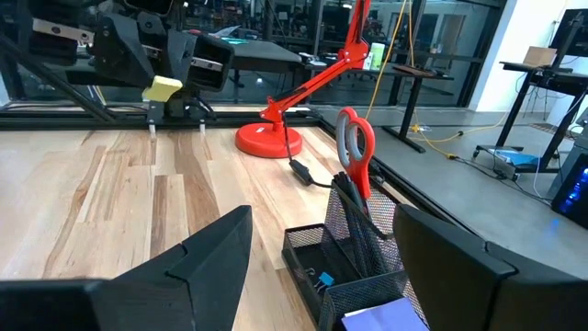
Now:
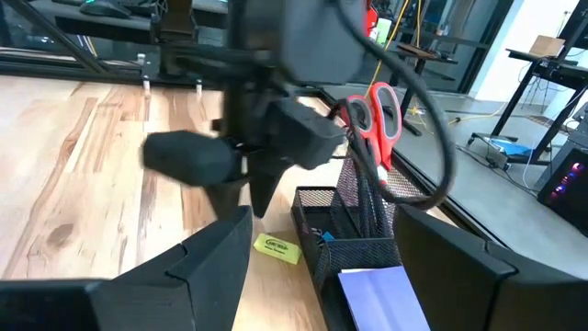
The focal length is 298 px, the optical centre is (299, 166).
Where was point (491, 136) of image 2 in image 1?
[496, 147]
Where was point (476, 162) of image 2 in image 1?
[483, 174]
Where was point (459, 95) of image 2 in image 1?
[460, 108]
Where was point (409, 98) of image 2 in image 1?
[409, 116]
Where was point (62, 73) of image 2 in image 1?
[73, 124]
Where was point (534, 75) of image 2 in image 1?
[531, 85]
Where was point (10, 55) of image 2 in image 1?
[26, 111]
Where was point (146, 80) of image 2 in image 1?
[151, 124]
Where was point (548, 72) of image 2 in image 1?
[544, 80]
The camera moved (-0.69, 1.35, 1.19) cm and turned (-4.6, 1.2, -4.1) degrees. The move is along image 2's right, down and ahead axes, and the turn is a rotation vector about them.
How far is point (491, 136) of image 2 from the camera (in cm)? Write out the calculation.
Match in image 1: (496, 147)
Lens distortion: small
With the camera's turn undone = (496, 147) rotated by (4.6, -1.2, 4.1) degrees = (490, 137)
Disparity in x = 490 - 491 = -1 px, too small to triangulate
Depth by eye ≈ 322.7 cm
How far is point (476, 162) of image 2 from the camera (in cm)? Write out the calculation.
Match in image 1: (483, 174)
Lens distortion: small
With the camera's turn undone = (483, 174) rotated by (4.6, -1.2, 4.1) degrees = (474, 163)
Disparity in x = 474 - 476 = -2 px, too small to triangulate
Depth by eye ≈ 289.0 cm
